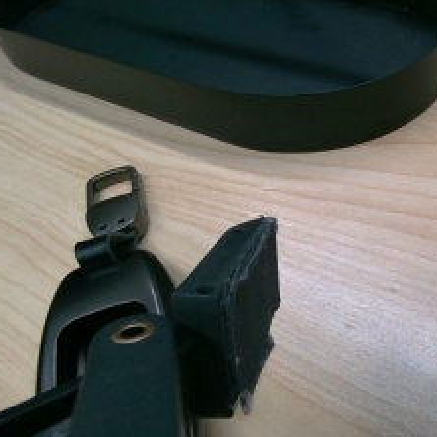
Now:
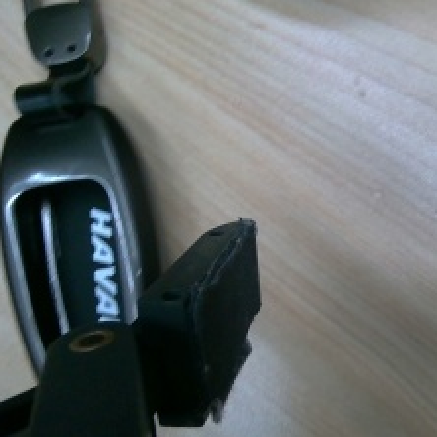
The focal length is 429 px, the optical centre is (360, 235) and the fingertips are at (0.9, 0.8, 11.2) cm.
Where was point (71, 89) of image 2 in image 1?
[119, 246]
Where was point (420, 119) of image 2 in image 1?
[415, 226]
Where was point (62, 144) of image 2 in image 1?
[108, 282]
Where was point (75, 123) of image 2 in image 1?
[122, 264]
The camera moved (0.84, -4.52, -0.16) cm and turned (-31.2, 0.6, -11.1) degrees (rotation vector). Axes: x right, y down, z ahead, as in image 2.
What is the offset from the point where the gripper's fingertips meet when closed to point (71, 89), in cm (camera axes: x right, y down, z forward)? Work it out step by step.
Same point in image 1: (119, 246)
Lens distortion: small
Without the rotation = (119, 246) rotated by (31.2, -0.6, 11.1) degrees = (95, -71)
Shift in y = -71 - 89 = -160 px
Pixels from centre = -71 - 235 = -306 px
Depth = (focal length × move down - pixels from centre × move ahead) / shift = (429 × (-4.52) - (-306) × (-0.16)) / (-160) = (-1939.08 - 48.96) / (-160) = -1988.04 / (-160) = 12.4 cm
Right of the camera = (x - centre x) × depth / focal length = (71 - 360) × 12.4 / 429 = -8.4 cm
Down from the camera = (y - centre y) × depth / focal length = (89 - 235) × 12.4 / 429 = -4.2 cm
From the fingertips = (right, down, depth) - fingertips = (-8.4, -4.2, 12.4) - (0.9, 0.8, 11.2) = (-9.3, -5.0, 1.2) cm
Between the fingers? no
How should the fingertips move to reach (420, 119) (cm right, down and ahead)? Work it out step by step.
Same point in image 1: (415, 226)
Lens distortion: small
Without the rotation = (415, 226) rotated by (31.2, -0.6, 11.1) degrees = (446, -22)
Shift in y = -22 - 119 = -141 px
Pixels from centre = -22 - 235 = -257 px
Depth = (focal length × move down - pixels from centre × move ahead) / shift = (429 × (-4.52) - (-257) × (-0.16)) / (-141) = (-1939.08 - 41.12) / (-141) = -1980.2 / (-141) = 14.0 cm
Right of the camera = (x - centre x) × depth / focal length = (420 - 360) × 14.0 / 429 = 2.0 cm
Down from the camera = (y - centre y) × depth / focal length = (119 - 235) × 14.0 / 429 = -3.8 cm
From the fingertips = (right, down, depth) - fingertips = (2.0, -3.8, 14.0) - (0.9, 0.8, 11.2) = (1.1, -4.6, 2.8) cm
Between the fingers? no
